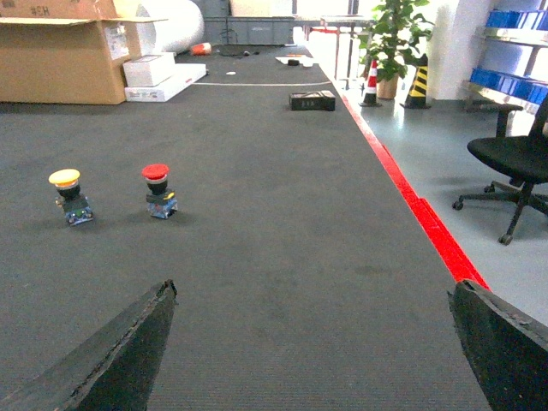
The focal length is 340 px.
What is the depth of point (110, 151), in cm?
79.4
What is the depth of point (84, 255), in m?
0.462
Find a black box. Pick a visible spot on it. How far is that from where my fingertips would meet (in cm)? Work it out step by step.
Where the fingertips would meet: at (310, 290), depth: about 10.1 cm
Black box: at (314, 100), depth: about 108.5 cm
Forward = object depth - fingertip depth = 108.5 - 10.1 = 98.4 cm
Right of the fingertips: about 10.1 cm
Down from the fingertips: about -37.8 cm
Total distance = sqrt(forward^2 + right^2 + down^2) = sqrt(98.4^2 + 10.1^2 + (-37.8)^2) = 105.9 cm
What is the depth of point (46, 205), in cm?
57.6
